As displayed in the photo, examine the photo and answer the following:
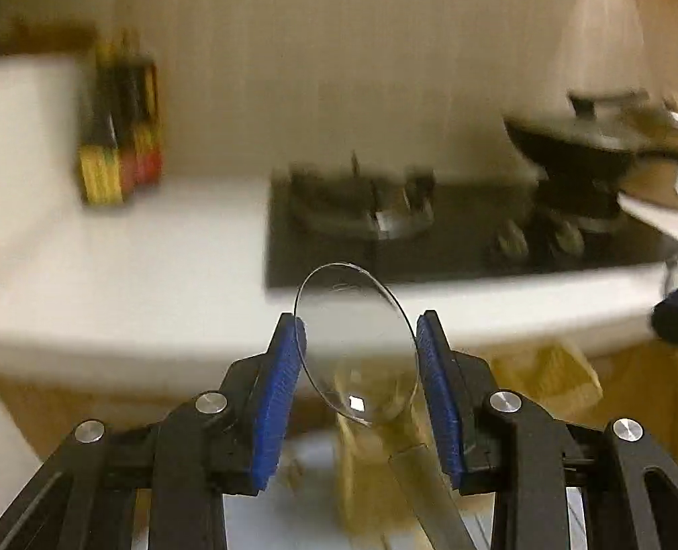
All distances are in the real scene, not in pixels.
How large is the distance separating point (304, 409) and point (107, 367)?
19.3cm

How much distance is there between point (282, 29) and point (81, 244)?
55.5 cm

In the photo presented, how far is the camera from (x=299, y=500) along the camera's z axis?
324 millimetres

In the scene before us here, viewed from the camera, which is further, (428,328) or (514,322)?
(514,322)

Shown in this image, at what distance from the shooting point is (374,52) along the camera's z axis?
2.474 ft

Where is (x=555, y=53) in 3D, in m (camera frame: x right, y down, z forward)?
(0.519, -0.518, 0.786)

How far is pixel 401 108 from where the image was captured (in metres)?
0.82

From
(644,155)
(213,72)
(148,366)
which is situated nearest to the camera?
(148,366)

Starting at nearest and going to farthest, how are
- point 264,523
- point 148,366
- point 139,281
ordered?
1. point 264,523
2. point 148,366
3. point 139,281

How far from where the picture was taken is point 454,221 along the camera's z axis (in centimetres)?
60.4

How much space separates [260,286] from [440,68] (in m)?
0.65

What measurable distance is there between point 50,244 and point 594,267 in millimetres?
746

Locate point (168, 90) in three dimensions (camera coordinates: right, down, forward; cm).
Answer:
(-35.5, -36.6, 73.1)

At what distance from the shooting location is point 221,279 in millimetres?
432

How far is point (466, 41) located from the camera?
0.76 m

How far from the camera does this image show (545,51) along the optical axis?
783 millimetres

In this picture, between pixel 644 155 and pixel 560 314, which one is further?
pixel 644 155

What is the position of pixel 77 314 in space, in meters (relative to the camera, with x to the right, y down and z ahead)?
(-0.258, 0.046, 0.350)

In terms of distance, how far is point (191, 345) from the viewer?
33.2cm

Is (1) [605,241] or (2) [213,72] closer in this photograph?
(1) [605,241]

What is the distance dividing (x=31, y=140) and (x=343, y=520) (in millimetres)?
584

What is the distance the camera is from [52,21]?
585 millimetres

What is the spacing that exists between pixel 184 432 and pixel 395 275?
39.1 centimetres
